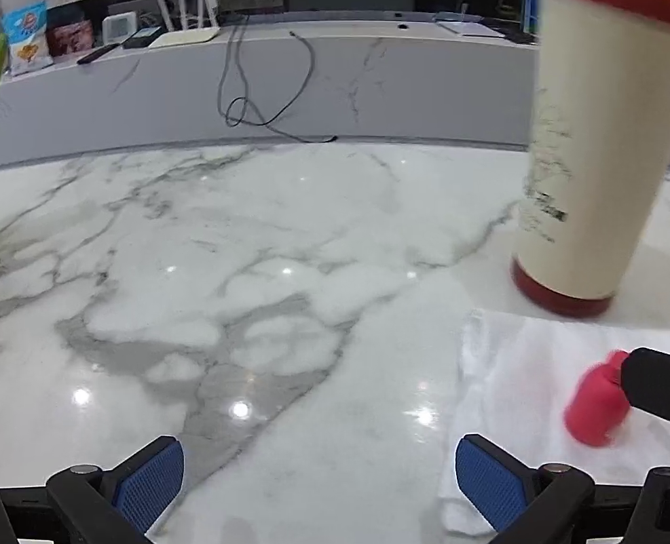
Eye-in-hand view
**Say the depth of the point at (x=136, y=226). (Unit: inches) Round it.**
The camera is 13 inches from the point at (x=136, y=226).

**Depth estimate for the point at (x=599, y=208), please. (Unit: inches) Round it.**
About 8 inches.

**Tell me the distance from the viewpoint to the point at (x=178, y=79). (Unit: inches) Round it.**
I'd estimate 50 inches.

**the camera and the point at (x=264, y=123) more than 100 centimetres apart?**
yep

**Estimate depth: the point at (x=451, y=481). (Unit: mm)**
It's roughly 174 millimetres from the lens.

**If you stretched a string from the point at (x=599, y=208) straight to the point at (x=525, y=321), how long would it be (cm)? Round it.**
Looks like 7 centimetres.

